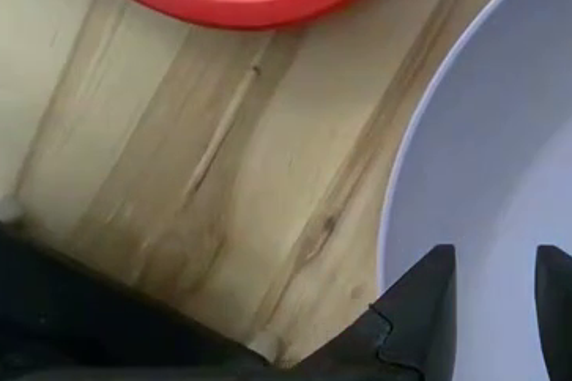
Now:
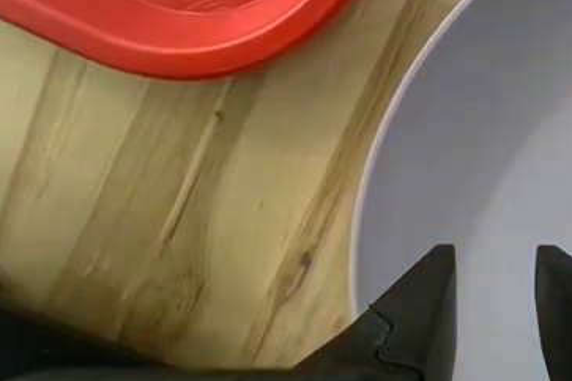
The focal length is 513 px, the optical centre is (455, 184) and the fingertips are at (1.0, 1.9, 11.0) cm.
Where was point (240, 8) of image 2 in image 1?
out of view
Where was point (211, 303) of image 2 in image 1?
[231, 260]
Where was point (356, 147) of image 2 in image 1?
[392, 115]
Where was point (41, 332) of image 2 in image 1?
[62, 270]
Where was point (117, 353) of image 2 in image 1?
[134, 298]
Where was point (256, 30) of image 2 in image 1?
out of view
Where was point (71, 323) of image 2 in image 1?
[91, 265]
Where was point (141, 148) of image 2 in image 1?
[174, 96]
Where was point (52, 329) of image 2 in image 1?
[72, 269]
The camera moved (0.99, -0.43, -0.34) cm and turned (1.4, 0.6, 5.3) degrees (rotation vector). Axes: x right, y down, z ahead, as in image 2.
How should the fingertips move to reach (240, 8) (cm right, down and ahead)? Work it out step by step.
Match in image 1: out of view, so can't triangulate
Depth by eye ≈ 17.1 cm
Right of the camera = (x − centre x) × depth / focal length = (240 − 455) × 17.1 / 513 = -7.2 cm
Down from the camera = (y − centre y) × depth / focal length = (8 − 184) × 17.1 / 513 = -5.9 cm
Offset = (right, down, depth) − fingertips = (-7.2, -5.9, 17.1) − (1.0, 1.9, 11.0) = (-8.2, -7.8, 6.1) cm
Is that point where the fingertips would close? no
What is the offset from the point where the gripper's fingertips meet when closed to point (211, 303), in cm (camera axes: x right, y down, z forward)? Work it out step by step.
Match in image 1: (231, 260)
Lens distortion: small
Corrected for the turn = (231, 260) rotated by (-1.4, -0.6, -5.3) degrees = (232, 294)
Parallax in x = 232 − 211 = 21 px
Pixels from centre = 232 − 455 = -223 px
Depth = (focal length × move right − pixels from centre × move ahead) / parallax = (513 × 0.99 − (-223) × (-0.34)) / 21 = (507.87 − 75.82) / 21 = 432.05 / 21 = 20.6 cm
Right of the camera = (x − centre x) × depth / focal length = (211 − 455) × 20.6 / 513 = -9.8 cm
Down from the camera = (y − centre y) × depth / focal length = (303 − 184) × 20.6 / 513 = 4.8 cm
Offset = (right, down, depth) − fingertips = (-9.8, 4.8, 20.6) − (1.0, 1.9, 11.0) = (-10.8, 2.9, 9.6) cm
Is that point where the fingertips would close? no
